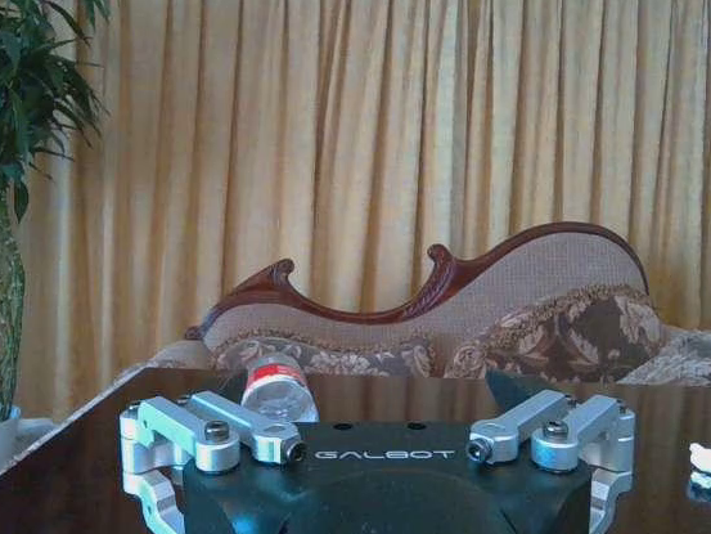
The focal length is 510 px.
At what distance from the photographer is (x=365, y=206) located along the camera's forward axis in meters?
2.344

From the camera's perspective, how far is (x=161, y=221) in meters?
2.284

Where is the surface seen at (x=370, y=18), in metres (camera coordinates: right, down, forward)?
(0.071, -1.142, 2.310)

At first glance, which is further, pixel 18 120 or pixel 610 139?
pixel 610 139

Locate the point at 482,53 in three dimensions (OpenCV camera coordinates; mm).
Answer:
(597, -1004, 2373)

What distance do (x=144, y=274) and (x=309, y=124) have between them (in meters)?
1.022

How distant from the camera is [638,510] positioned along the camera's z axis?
14.50 inches

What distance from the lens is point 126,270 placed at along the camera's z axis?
7.448 ft

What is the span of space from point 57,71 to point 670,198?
2693 millimetres

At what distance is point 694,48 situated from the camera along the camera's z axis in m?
2.448

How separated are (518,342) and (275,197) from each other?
1272 mm

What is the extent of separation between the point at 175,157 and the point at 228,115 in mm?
307

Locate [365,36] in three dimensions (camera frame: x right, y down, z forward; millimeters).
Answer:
(47, -1061, 2315)

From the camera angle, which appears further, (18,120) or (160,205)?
(160,205)

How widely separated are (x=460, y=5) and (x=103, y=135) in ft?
5.679

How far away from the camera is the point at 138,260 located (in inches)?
90.06

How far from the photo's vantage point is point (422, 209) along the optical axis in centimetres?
236.9

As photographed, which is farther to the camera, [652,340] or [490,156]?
[490,156]

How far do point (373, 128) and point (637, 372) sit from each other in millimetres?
1462

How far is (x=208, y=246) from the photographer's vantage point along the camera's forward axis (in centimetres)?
230.7

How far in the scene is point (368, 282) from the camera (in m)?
2.387
